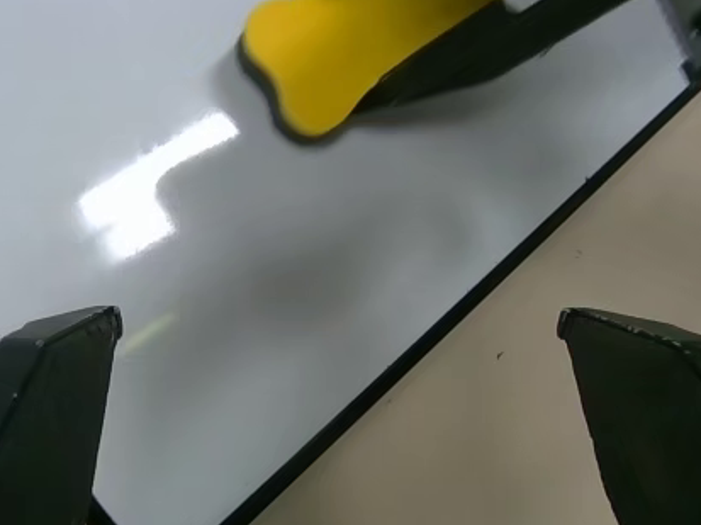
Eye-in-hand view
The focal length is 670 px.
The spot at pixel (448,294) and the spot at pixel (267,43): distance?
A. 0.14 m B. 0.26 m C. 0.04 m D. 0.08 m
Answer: D
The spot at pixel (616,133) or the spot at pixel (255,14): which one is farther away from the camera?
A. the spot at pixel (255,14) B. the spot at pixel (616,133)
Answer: B
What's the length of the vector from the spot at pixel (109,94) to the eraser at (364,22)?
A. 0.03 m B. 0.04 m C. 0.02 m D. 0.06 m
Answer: D
